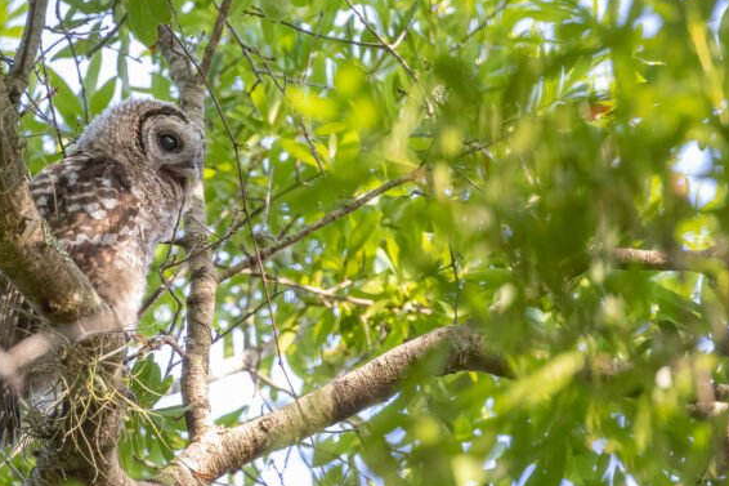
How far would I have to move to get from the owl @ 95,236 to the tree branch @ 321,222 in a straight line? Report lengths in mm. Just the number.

292

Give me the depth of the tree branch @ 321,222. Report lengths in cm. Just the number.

149.4

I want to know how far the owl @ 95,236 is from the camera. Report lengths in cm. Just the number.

168.2

